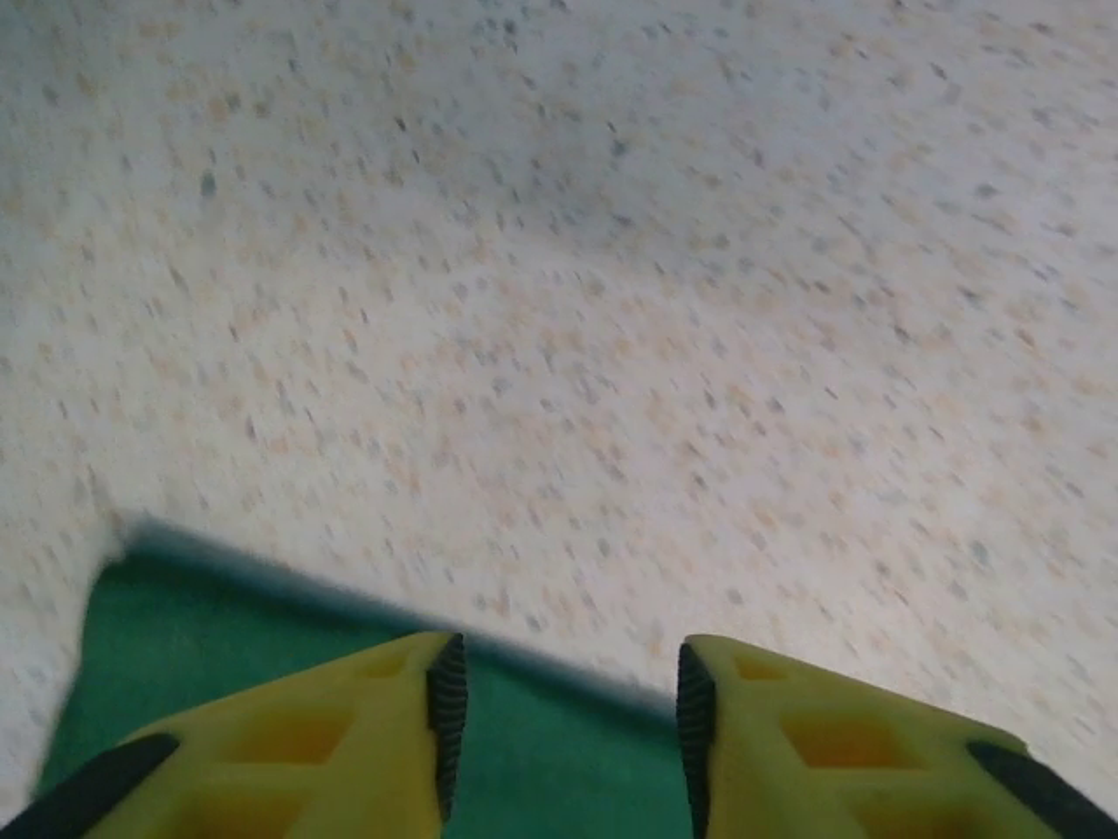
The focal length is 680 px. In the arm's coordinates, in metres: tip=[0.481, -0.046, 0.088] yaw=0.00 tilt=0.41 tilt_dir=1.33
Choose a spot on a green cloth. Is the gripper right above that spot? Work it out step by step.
Green cloth: pixel (561, 761)
Spot straight below the gripper: (539, 534)
Offset right in the image ≈ 0.005 m
Offset up in the image ≈ -0.059 m
Image right, in the arm's axes = (cos(yaw), sin(yaw)) = (cos(0.00), sin(0.00)) = (1.000, 0.000)
Image up, in the arm's axes = (-sin(yaw), cos(yaw)) = (0.000, 1.000)
Move = offset right × image right + offset up × image up = 0.005 × (1.000, 0.000) + (-0.059) × (0.000, 1.000) = (0.005, -0.059) m
Goal = tip + move = (0.481, -0.046) + (0.005, -0.059) = (0.486, -0.105) m
Length of the move = √(0.005² + (-0.059)²) = 0.059 m
Lined up (within 0.02 m)? 0.059 ≥ 0.02, so no
